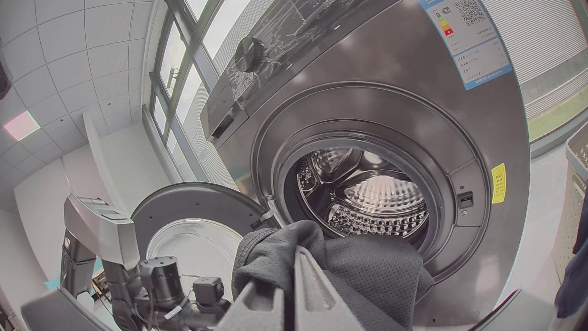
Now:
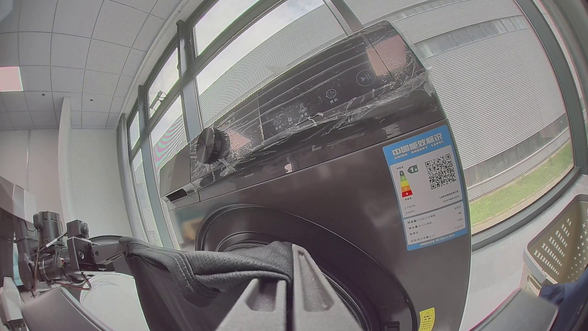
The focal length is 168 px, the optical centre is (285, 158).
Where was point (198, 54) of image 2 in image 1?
[196, 19]
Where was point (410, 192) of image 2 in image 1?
[451, 30]
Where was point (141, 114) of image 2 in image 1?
[160, 97]
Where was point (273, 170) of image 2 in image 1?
[319, 46]
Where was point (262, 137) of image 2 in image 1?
[302, 19]
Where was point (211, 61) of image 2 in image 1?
[213, 20]
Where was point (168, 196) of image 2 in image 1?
[213, 134]
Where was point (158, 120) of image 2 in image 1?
[179, 96]
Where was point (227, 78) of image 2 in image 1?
[234, 30]
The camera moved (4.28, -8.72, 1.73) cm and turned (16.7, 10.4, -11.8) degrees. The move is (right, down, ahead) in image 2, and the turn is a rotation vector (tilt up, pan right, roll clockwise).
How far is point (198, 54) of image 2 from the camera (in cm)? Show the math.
In image 1: (196, 19)
Lens distortion: too large to triangulate
Depth ≈ 152.5 cm
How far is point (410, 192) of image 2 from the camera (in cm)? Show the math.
In image 1: (451, 30)
Lens distortion: too large to triangulate
Depth ≈ 13.1 cm
